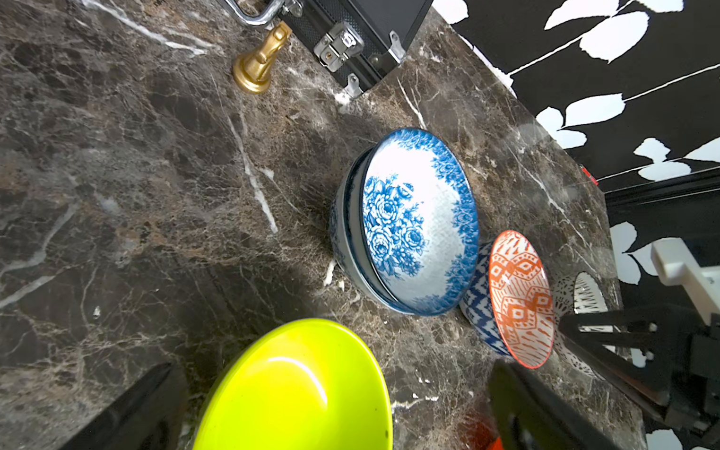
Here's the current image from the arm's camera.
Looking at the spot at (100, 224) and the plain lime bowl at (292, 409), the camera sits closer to the spot at (100, 224).
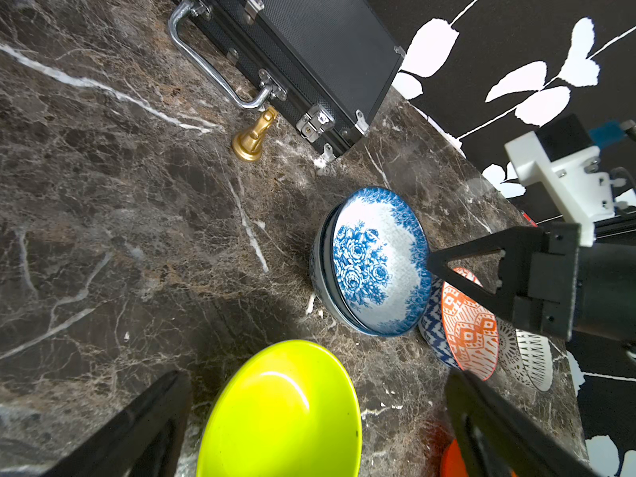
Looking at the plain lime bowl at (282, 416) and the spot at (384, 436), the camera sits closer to the plain lime bowl at (282, 416).
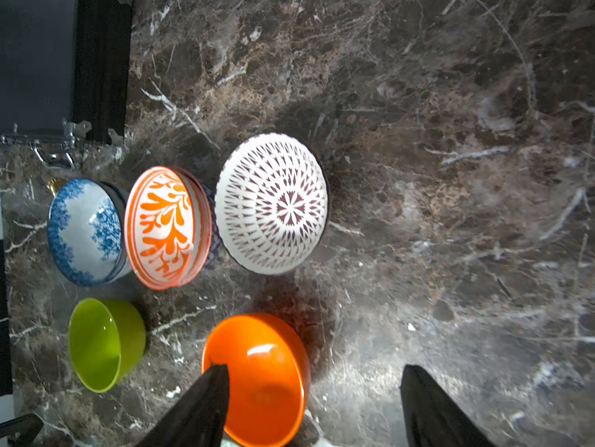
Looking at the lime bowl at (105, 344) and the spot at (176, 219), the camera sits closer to the spot at (176, 219).
